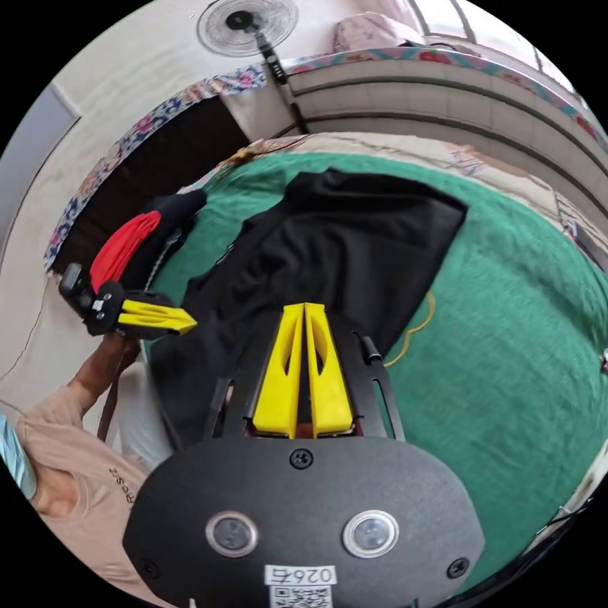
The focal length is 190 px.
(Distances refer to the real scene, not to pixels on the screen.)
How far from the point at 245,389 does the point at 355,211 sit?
0.348 m

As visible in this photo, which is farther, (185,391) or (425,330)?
(185,391)

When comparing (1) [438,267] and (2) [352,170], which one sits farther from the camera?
(2) [352,170]

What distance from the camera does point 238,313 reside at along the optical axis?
0.340 metres

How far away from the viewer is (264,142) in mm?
698

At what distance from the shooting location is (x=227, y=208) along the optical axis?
1.867 feet

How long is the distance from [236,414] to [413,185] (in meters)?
0.386

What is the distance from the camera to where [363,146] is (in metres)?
0.478

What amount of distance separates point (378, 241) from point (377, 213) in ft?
0.204

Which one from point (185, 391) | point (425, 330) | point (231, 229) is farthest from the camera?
point (231, 229)

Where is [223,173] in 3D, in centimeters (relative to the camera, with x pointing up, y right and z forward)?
(60.2, -37.5, 74.5)

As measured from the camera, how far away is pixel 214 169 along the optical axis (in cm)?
86.6

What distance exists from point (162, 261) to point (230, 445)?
76.0 cm

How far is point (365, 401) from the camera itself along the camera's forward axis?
2.51 inches

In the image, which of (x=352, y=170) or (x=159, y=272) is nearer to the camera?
(x=352, y=170)

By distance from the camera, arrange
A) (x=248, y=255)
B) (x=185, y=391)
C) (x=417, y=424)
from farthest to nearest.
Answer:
(x=248, y=255) > (x=185, y=391) > (x=417, y=424)

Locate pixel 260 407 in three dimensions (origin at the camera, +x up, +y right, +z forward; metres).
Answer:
(-0.037, -0.016, 0.063)

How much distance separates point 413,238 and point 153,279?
77.7 cm

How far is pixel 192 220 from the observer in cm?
62.8

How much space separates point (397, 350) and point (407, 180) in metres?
0.286

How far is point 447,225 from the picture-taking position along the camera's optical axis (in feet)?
0.796

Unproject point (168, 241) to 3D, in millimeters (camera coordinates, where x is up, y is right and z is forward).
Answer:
(219, -467, 560)

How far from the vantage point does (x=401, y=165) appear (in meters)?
0.351
